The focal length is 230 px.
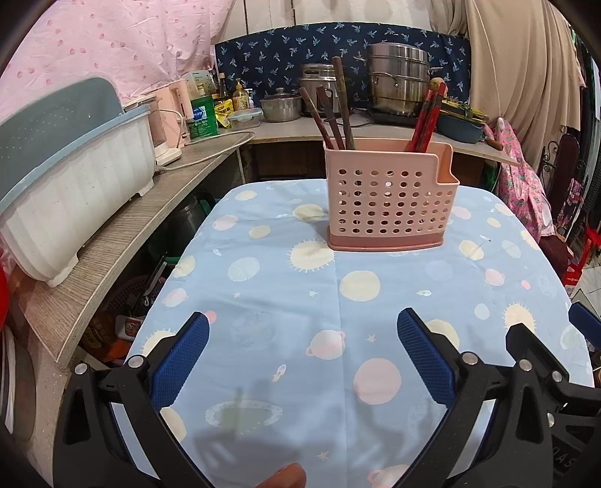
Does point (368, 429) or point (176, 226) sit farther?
point (176, 226)

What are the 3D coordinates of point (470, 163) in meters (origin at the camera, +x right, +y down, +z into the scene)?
(0.703, -0.333, 0.724)

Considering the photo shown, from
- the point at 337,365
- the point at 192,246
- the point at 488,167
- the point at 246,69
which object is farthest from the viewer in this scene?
the point at 246,69

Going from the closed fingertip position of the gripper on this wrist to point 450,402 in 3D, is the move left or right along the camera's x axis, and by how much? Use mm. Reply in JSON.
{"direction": "right", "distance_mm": 51}

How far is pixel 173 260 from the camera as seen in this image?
0.58 metres

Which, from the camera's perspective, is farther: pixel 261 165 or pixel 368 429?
pixel 261 165

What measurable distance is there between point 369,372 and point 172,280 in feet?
0.96

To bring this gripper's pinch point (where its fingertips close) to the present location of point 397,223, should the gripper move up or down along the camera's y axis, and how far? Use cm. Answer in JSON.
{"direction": "up", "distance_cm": 6.2}

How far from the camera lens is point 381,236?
12.08 inches

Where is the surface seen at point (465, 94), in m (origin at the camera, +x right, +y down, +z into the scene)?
(0.868, -0.783, 0.788)

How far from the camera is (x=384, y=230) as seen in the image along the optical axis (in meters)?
0.30

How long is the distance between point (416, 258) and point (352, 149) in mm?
175

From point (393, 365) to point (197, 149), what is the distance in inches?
28.72

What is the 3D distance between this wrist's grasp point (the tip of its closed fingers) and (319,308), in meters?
0.13

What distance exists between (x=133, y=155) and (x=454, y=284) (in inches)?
22.71

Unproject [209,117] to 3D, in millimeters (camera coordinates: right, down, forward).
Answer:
(-346, -474, 726)

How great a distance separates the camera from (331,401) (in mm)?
175

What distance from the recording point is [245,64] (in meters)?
0.99

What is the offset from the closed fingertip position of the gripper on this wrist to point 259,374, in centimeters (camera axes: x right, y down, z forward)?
(-4.1, 9.6, 7.1)

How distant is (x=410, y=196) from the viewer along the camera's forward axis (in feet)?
0.86

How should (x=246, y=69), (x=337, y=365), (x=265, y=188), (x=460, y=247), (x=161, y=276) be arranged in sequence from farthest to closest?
(x=246, y=69), (x=161, y=276), (x=265, y=188), (x=460, y=247), (x=337, y=365)

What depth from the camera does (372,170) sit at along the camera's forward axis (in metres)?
0.25

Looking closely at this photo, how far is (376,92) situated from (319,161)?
1.319 feet

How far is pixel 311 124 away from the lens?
2.740ft

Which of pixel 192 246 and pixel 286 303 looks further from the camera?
pixel 192 246

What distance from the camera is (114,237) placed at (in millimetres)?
299

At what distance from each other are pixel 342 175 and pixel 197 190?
60.2 cm
